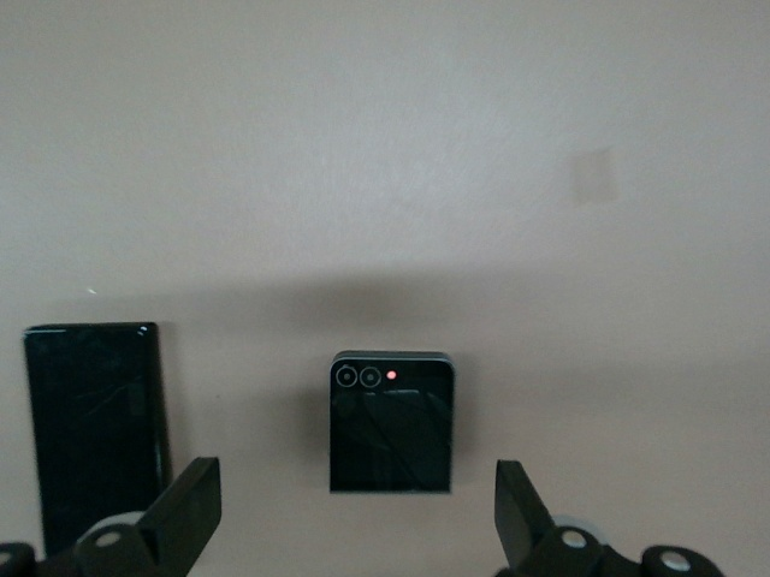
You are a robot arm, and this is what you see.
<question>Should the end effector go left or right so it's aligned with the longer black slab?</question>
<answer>left</answer>
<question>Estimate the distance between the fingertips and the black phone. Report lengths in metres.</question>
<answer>0.106</answer>
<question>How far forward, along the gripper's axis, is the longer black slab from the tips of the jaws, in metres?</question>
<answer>0.102</answer>
